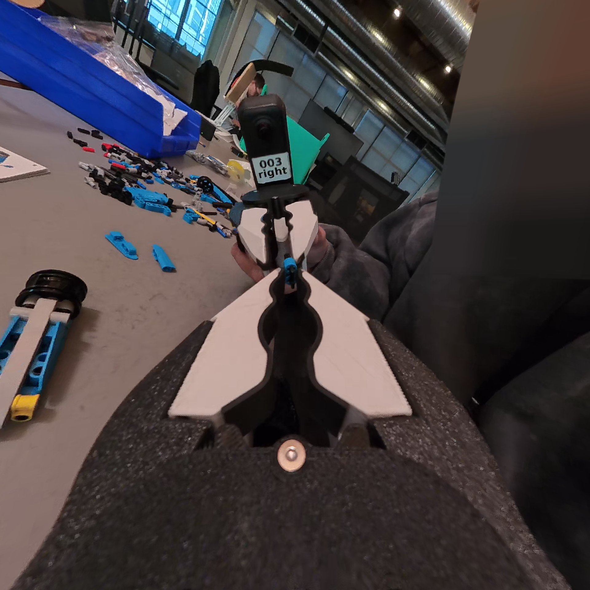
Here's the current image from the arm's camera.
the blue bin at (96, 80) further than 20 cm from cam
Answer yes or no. Yes.
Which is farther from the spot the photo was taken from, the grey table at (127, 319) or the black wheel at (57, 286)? The grey table is farther.
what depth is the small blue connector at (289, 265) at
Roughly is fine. 14 cm, roughly.
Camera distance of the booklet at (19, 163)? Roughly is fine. I'd estimate 26 cm.
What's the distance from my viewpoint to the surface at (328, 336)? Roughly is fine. About 9 cm from the camera.
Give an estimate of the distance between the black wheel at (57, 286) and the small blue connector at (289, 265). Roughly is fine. Close to 15 cm.
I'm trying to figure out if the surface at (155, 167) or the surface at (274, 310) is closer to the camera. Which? The nearer one is the surface at (274, 310).
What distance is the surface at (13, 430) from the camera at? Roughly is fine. 12 cm, roughly.
